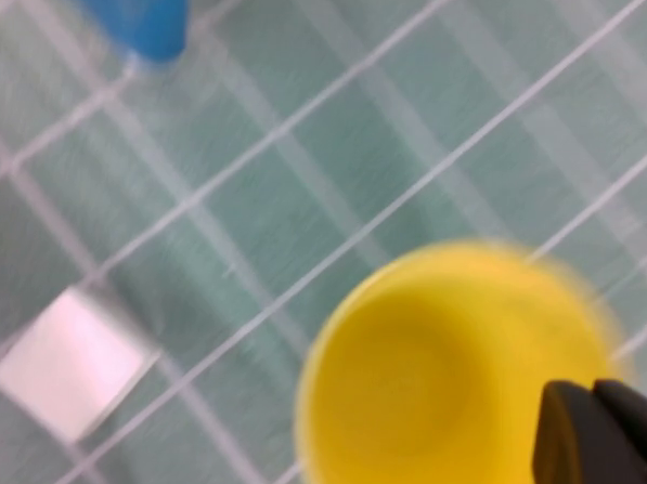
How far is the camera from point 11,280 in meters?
0.258

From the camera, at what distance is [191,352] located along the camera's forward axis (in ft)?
0.866

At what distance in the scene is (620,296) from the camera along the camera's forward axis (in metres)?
0.291

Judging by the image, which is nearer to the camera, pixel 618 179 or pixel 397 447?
pixel 397 447

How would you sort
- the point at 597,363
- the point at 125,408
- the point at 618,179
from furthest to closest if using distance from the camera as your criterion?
the point at 618,179
the point at 125,408
the point at 597,363

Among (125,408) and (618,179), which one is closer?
(125,408)

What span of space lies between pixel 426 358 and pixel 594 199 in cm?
10.7

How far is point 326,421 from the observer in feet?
0.843

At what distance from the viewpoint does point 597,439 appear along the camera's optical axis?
9.0 centimetres

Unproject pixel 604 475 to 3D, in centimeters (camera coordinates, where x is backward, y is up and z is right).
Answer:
(-8.1, -2.9, 3.4)

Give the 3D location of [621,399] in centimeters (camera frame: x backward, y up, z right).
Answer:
(-10.3, -2.5, 4.7)

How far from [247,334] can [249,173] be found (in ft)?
0.220

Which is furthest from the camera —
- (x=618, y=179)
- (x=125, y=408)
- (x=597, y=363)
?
(x=618, y=179)

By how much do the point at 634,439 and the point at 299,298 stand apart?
18.9 centimetres

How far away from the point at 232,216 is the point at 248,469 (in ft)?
0.337

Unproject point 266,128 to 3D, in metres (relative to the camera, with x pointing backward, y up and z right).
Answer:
(-0.278, 0.048, -0.024)

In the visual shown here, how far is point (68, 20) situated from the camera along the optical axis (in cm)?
27.3

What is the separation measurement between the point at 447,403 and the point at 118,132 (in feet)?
0.567

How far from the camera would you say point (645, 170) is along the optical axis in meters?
0.298

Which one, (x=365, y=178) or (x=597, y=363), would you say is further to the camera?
(x=365, y=178)

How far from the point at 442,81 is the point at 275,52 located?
0.243 feet

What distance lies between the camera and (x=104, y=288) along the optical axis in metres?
0.263

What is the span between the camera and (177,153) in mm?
272
